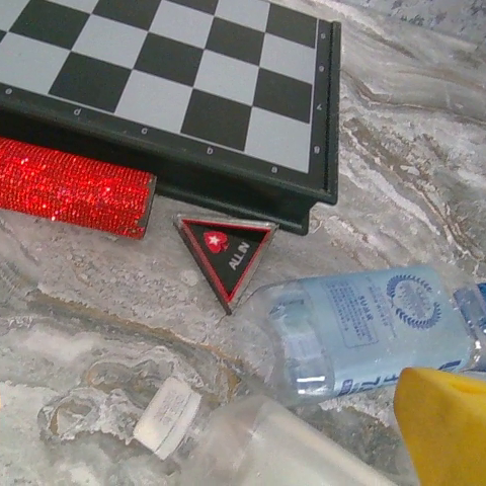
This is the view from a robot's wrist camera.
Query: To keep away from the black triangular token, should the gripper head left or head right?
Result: Left
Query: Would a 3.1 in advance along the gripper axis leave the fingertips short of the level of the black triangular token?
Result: Yes
